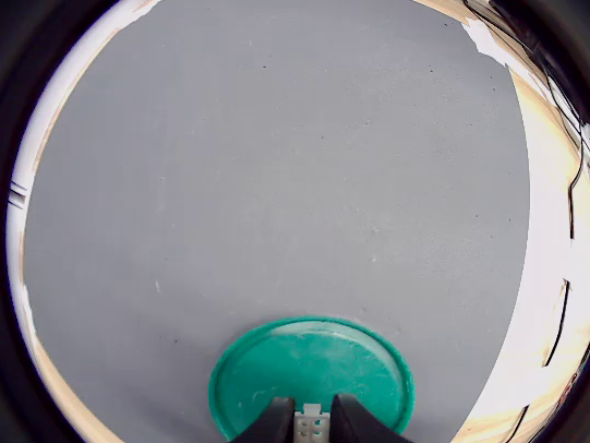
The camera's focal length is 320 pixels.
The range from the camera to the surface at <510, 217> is 11 cm.
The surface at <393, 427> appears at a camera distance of 10 cm.
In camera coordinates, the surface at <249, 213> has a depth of 12 cm.
